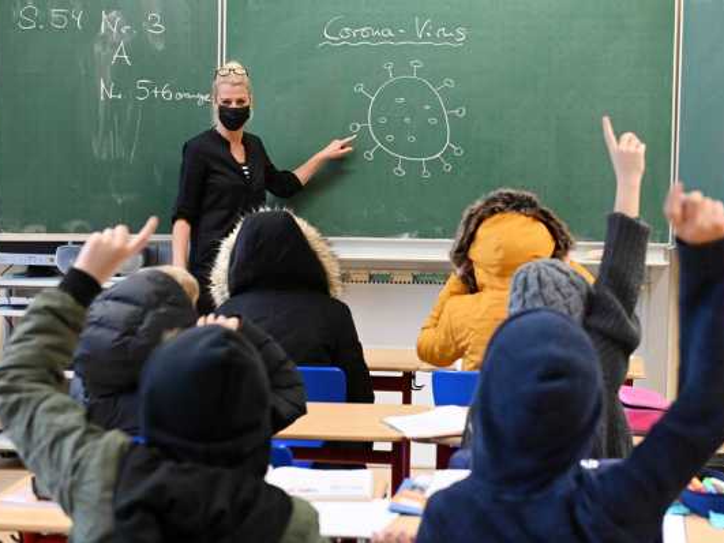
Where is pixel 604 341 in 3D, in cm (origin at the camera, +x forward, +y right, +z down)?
(245, 51, 15)

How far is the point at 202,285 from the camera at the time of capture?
5197 millimetres

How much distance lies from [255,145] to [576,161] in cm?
145

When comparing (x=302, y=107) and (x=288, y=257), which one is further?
(x=302, y=107)

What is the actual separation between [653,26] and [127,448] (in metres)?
4.04

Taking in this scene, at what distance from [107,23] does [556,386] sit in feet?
14.6

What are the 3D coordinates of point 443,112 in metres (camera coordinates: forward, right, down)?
(5.34, 0.37, -0.73)

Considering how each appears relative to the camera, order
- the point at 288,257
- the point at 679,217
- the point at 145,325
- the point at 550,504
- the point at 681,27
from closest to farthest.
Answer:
the point at 679,217
the point at 550,504
the point at 145,325
the point at 288,257
the point at 681,27

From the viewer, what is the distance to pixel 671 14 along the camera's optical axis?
204 inches

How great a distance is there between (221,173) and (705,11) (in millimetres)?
2261

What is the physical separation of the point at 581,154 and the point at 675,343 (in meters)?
1.07

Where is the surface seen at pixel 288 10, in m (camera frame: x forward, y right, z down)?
(5.39, -0.34, -1.20)

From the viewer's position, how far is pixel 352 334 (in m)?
3.84

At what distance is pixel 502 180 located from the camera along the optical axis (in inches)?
210

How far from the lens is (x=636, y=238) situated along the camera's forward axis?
7.43 ft

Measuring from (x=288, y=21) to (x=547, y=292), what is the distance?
3.27 metres

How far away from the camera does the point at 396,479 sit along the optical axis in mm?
3351

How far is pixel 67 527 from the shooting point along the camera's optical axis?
8.08 ft

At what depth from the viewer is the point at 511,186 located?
534 centimetres

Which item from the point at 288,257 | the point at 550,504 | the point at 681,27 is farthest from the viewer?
the point at 681,27

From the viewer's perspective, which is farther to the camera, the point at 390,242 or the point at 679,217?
the point at 390,242

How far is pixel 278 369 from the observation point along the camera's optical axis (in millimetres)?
2596

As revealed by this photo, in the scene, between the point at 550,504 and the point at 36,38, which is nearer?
the point at 550,504
